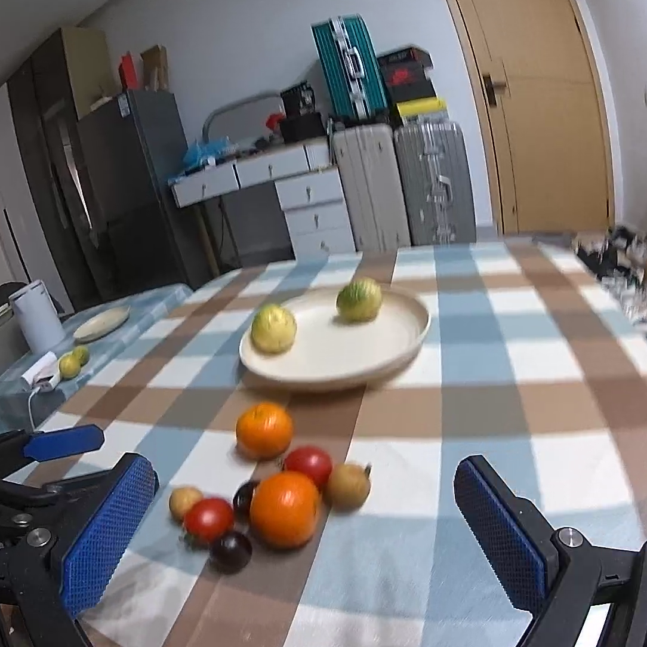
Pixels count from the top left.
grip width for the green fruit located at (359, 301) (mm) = 49
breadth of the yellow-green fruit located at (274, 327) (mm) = 46
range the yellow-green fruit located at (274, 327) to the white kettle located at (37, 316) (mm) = 972
